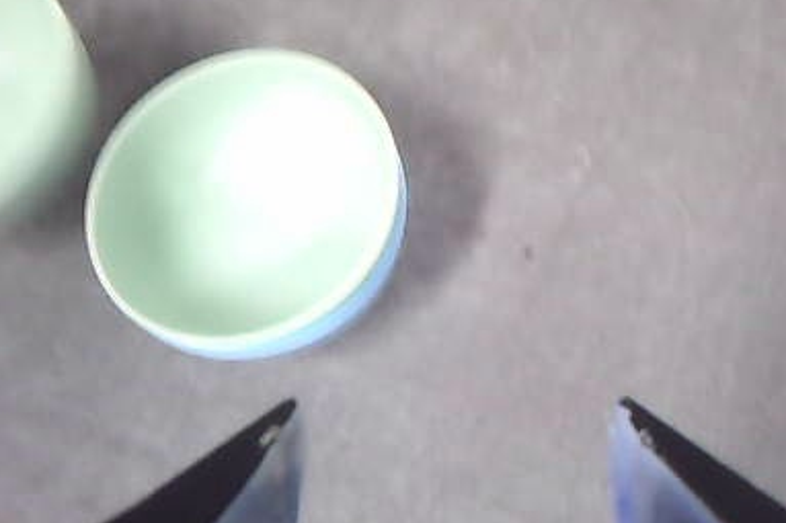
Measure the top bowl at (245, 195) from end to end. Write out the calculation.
Real size ≈ 13.8 cm
Endpoints: (140, 323), (352, 81)
Apparent size = √((352 − 140)² + (323 − 81)²) = 322 px
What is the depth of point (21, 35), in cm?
46.6
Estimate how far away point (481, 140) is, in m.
0.464
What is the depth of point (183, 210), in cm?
44.0
